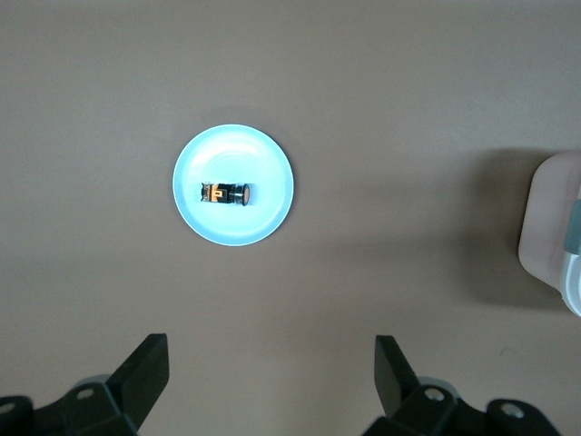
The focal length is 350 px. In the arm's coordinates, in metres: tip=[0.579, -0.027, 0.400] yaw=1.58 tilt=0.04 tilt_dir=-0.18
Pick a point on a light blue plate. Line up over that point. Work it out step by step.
Light blue plate: at (229, 153)
Spot straight below the gripper: (289, 229)
Error right in the image ≈ -0.090 m
Error up in the image ≈ 0.120 m
Image right, in the arm's axes = (cos(yaw), sin(yaw)) = (cos(1.58), sin(1.58)) = (-0.009, 1.000)
Image up, in the arm's axes = (-sin(yaw), cos(yaw)) = (-1.000, -0.009)
Move = error right · image right + error up · image up = -0.090 · (-0.009, 1.000) + 0.120 · (-1.000, -0.009) = (-0.119, -0.091) m
New position = tip + move = (0.579, -0.027) + (-0.119, -0.091) = (0.460, -0.118) m
Length of the move = √((-0.119)² + (-0.091)²) = 0.150 m
Lined up already (within 0.02 m)? 0.150 ≥ 0.02, so no
